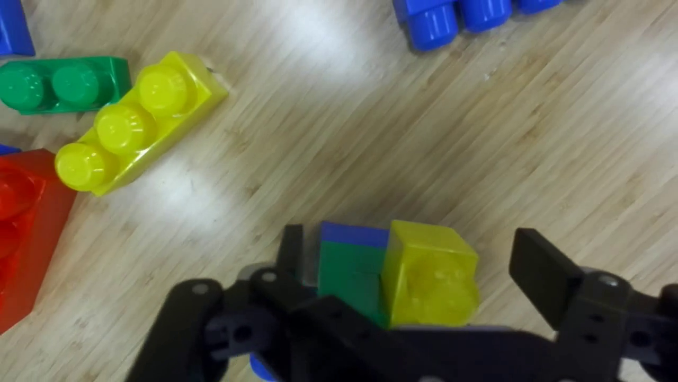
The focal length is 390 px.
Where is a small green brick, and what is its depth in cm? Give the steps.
Position in the image: (64, 85)
Opposite edges: (64, 58), (66, 112)
Size in the image = sqrt((66 - 64)**2 + (112 - 58)**2) = 54 px
Real size ~ 3.1 cm
Depth = focal length * real size / size in the image = 390 * 3.1 / 54 = 22.4 cm
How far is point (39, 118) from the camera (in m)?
0.26
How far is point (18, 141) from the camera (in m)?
0.26
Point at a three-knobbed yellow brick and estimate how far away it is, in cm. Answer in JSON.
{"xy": [143, 127], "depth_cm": 20.7}
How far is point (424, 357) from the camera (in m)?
0.08
